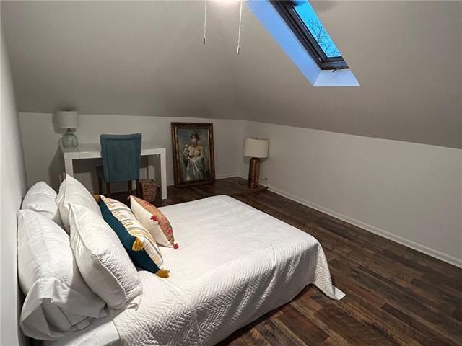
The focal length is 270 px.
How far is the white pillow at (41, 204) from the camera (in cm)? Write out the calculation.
Edge pixels: (21, 207), (62, 226)
Real span ≈ 27.2 cm
Span in pixels = sqrt((62 - 21)^2 + (226 - 207)^2) = 45 px
Distance = focal length * real span / span in pixels = 270 * 27.2 / 45 = 163.2 cm
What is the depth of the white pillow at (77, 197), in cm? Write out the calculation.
Edge pixels: (66, 174), (69, 232)
Real span ≈ 34.1 cm
Span in pixels = sqrt((69 - 66)^2 + (232 - 174)^2) = 58 px
Distance = focal length * real span / span in pixels = 270 * 34.1 / 58 = 158.7 cm
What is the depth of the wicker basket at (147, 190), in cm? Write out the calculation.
Edge pixels: (150, 178), (150, 202)
Real span ≈ 30.5 cm
Span in pixels = 202 - 178 = 24 px
Distance = focal length * real span / span in pixels = 270 * 30.5 / 24 = 343.1 cm
